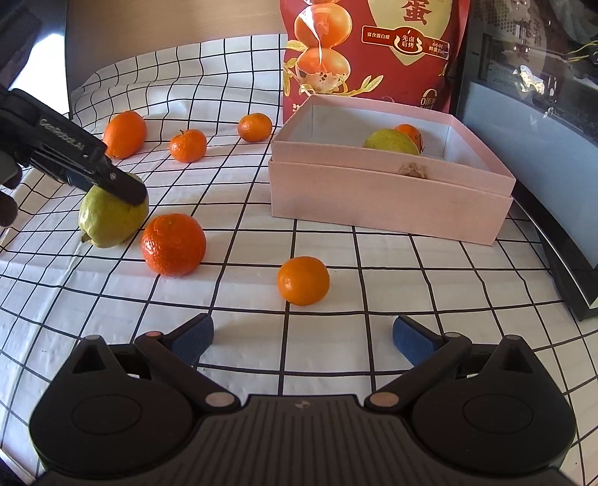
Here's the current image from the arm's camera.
Q: When the fruit @ 108,219 is pulled away from the small tangerine @ 304,280, which side of the fruit @ 108,219 goes first, left or right?
A: left
Q: Suppose the small tangerine @ 304,280 is centered in the frame; which way should the camera turn to center the big tangerine @ 174,244 instead, right or left?
A: left
